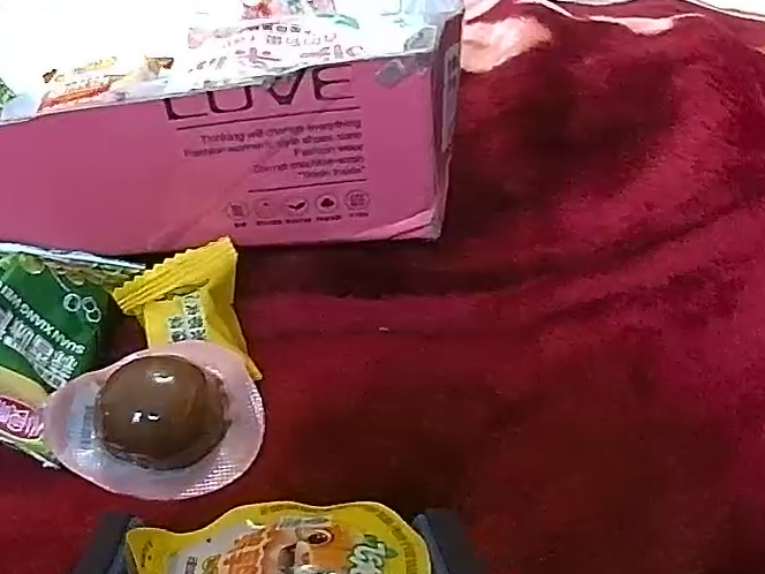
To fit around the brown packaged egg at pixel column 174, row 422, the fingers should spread 0.031 meters.
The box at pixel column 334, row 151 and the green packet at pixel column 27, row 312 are 0.083 meters apart.
